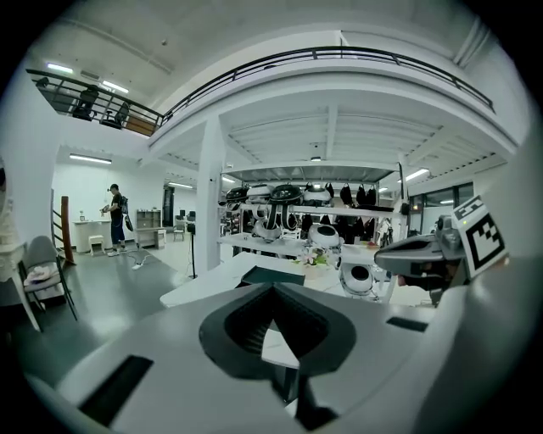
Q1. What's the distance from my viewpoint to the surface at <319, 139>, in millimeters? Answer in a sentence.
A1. The surface at <319, 139> appears at a camera distance of 2206 mm.

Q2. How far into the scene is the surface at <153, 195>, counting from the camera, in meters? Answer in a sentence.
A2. The camera is separated from the surface at <153, 195> by 3.492 m.

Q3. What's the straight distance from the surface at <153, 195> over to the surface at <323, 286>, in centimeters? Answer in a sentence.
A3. The direct distance between the surface at <153, 195> and the surface at <323, 286> works out to 531.8 cm.

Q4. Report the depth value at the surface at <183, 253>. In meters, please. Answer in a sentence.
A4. The distance from the camera to the surface at <183, 253> is 3.307 m.

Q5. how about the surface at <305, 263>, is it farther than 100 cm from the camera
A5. No.

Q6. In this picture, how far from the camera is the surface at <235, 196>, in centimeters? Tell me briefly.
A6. The surface at <235, 196> is at a depth of 151.6 cm.

